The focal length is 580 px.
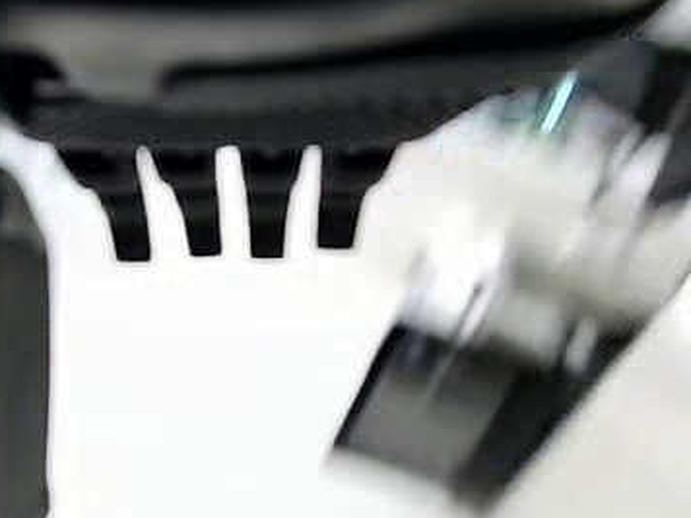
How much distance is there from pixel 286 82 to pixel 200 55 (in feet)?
0.037

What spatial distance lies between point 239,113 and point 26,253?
3.7cm

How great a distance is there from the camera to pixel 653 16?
77 mm

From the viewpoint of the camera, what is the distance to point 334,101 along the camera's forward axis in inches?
3.00

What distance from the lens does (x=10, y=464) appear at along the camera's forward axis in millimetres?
79

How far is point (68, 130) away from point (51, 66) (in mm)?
16

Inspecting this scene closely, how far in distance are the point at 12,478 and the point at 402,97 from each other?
7.8cm

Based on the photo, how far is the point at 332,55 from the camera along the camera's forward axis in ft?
0.226

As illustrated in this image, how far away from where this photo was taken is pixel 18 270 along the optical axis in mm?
76

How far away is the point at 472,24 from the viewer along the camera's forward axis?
0.229 feet

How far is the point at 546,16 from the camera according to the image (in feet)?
0.236

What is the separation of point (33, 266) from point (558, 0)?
75 mm

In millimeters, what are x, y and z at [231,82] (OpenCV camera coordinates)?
(-14, -21, 70)

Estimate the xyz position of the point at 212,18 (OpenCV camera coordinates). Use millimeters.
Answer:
(-14, -25, 60)

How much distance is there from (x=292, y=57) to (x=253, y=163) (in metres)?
0.053

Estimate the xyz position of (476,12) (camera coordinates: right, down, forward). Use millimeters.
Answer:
(14, -27, 69)

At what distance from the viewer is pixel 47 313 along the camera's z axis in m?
0.084

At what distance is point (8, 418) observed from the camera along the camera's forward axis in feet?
0.254
